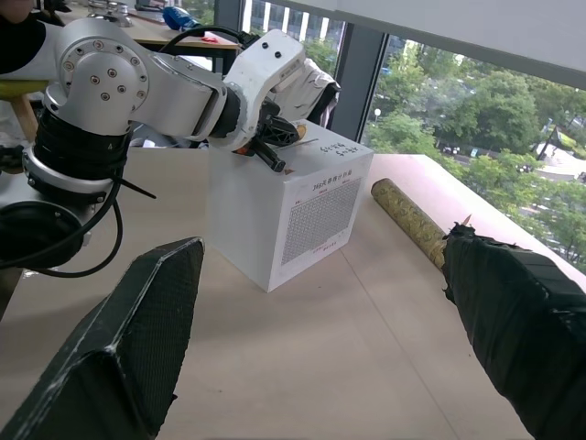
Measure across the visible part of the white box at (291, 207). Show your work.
True size ≈ 19.0 cm
Endpoints: (210, 182), (352, 226)
Apparent size = sqrt((352 - 210)^2 + (226 - 182)^2) = 149 px
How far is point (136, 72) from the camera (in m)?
0.236
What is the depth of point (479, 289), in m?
0.083
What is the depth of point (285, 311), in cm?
39.7
